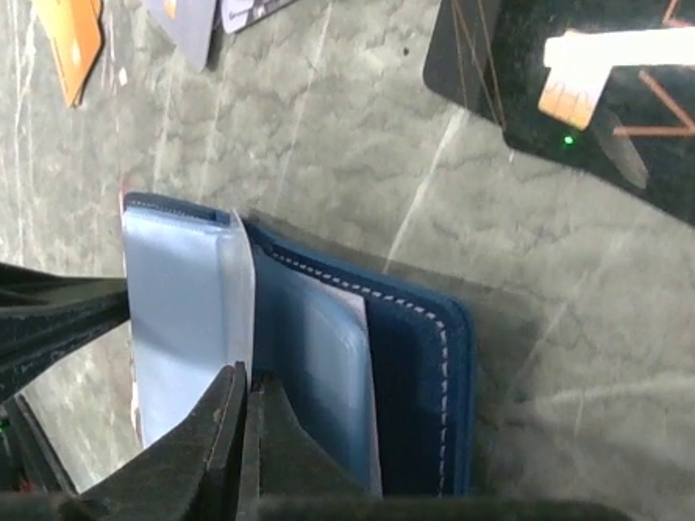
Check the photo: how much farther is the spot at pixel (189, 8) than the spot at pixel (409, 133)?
5.3 cm
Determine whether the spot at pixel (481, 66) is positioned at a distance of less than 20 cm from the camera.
Yes
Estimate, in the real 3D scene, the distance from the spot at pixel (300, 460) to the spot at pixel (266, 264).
7.6 cm
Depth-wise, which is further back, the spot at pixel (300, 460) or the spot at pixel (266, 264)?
The spot at pixel (266, 264)
